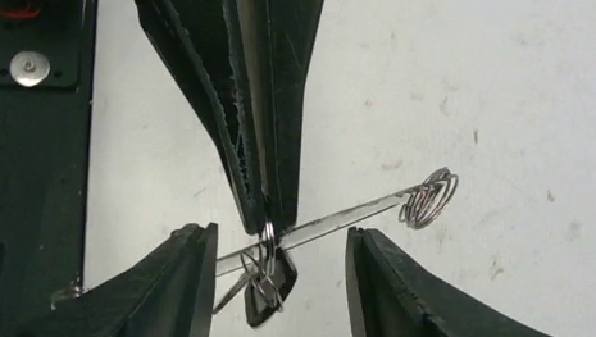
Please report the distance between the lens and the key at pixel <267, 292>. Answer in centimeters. 15.8 cm
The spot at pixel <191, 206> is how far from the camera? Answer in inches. 17.6 in
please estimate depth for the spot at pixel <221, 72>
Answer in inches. 5.0 in
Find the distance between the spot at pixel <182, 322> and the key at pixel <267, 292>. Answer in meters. 0.043 m
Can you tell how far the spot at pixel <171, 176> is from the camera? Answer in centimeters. 45.0 cm
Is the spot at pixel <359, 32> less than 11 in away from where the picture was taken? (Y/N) N
